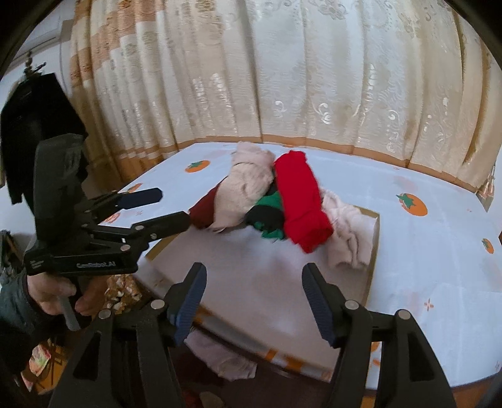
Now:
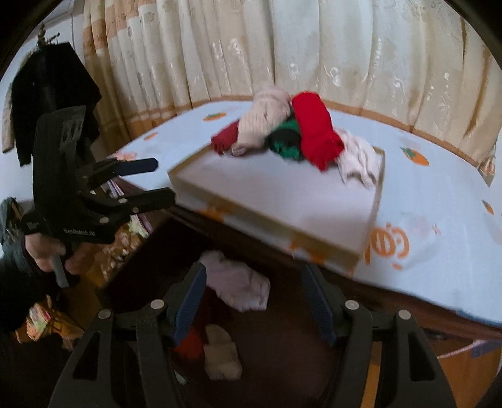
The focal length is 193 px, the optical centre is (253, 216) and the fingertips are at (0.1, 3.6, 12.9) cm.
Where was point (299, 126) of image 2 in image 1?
[282, 201]
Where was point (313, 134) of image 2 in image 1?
[297, 215]
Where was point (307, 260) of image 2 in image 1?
[284, 366]
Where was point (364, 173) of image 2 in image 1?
[354, 265]
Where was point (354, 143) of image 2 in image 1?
[344, 222]
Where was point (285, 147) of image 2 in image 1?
[266, 228]
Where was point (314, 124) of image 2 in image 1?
[298, 201]
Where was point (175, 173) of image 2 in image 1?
[152, 257]
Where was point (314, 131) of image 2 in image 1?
[299, 211]
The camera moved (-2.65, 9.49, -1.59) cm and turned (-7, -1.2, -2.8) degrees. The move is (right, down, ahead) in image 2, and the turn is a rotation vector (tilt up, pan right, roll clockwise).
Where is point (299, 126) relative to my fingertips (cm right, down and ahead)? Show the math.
Match in image 1: (282, 201)
Lens distortion: too large to triangulate
Depth ≈ 28.3 cm
Right of the camera ≈ 7.5 cm
Down from the camera ≈ -14.4 cm
Offset = (right, down, depth) − fingertips = (7.5, -14.4, 28.3) − (0.1, 3.6, 12.9) = (7.4, -18.0, 15.4) cm
If I closed now, would that point be between the fingertips? no
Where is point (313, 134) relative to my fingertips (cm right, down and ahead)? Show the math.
Match in image 1: (297, 215)
Lens distortion: too large to triangulate
Depth ≈ 26.2 cm
Right of the camera ≈ 9.0 cm
Down from the camera ≈ -12.2 cm
Offset = (right, down, depth) − fingertips = (9.0, -12.2, 26.2) − (0.1, 3.6, 12.9) = (8.9, -15.8, 13.3) cm
If I closed now, would that point be between the fingertips? no
